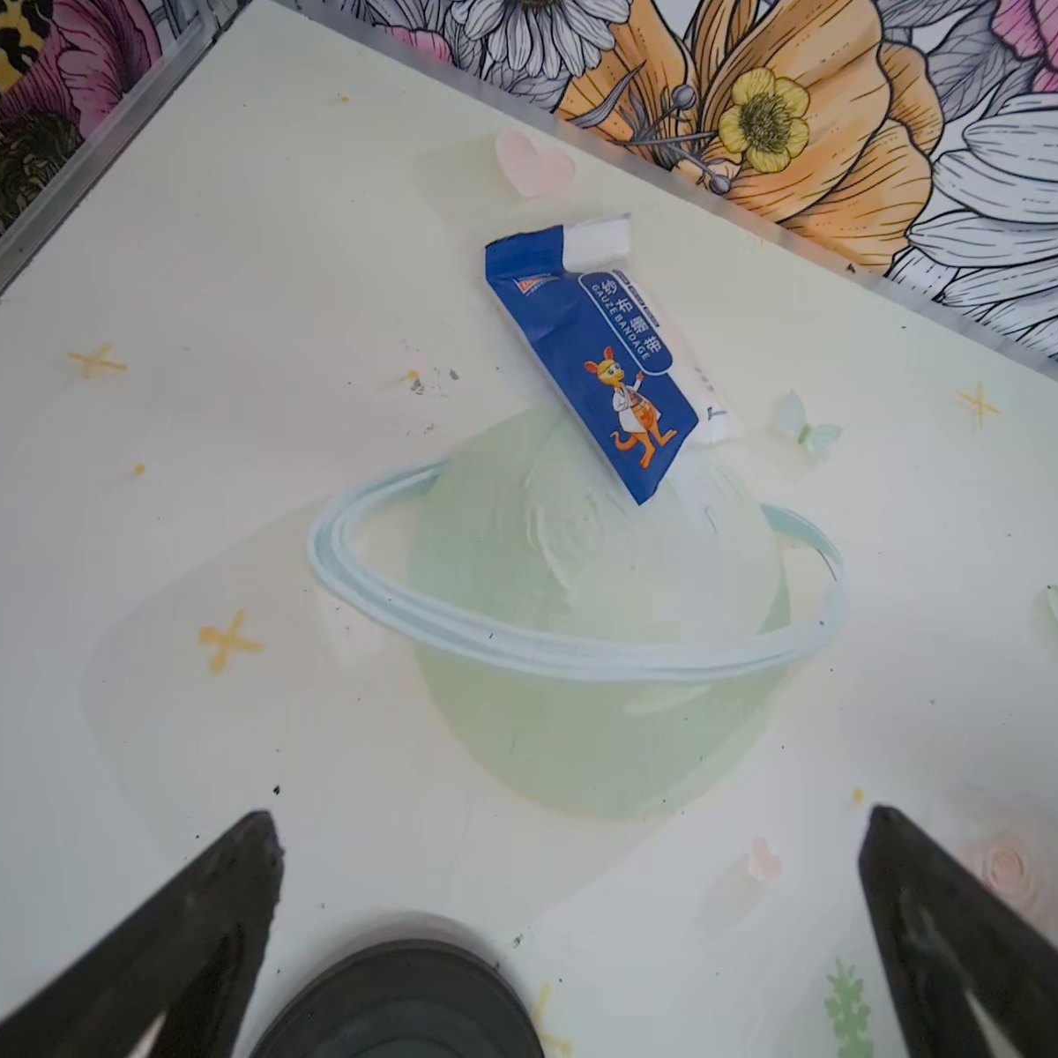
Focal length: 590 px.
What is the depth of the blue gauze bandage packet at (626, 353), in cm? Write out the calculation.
True span ≈ 13.2 cm
Opposite edges: (544, 230), (685, 442)
Apparent span = √((685 − 544)² + (442 − 230)²) = 255 px
Distance = focal length × true span / apparent span = 590 × 13.2 / 255 = 30.5 cm
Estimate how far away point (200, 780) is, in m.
0.23
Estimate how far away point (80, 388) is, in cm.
26.7
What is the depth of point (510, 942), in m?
0.24
